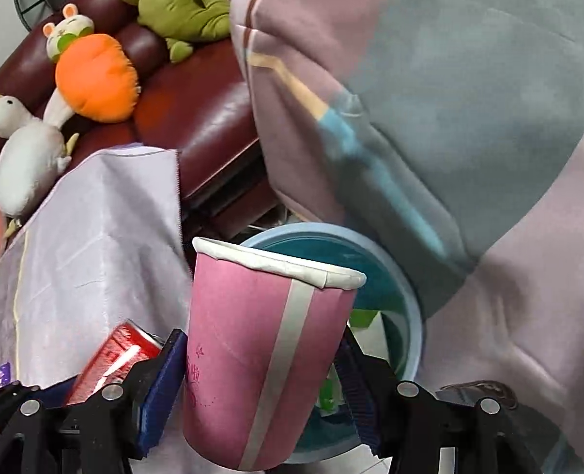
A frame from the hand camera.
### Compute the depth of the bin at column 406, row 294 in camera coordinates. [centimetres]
Estimated at 23.9 centimetres.

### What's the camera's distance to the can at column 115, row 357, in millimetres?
Its depth is about 148 millimetres.

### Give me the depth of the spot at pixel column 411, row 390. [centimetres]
It's 7.3 centimetres away.

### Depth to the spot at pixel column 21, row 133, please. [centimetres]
About 52.3 centimetres from the camera.

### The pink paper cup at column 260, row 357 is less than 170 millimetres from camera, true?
yep

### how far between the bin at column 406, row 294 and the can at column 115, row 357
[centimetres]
Just about 22.6 centimetres.

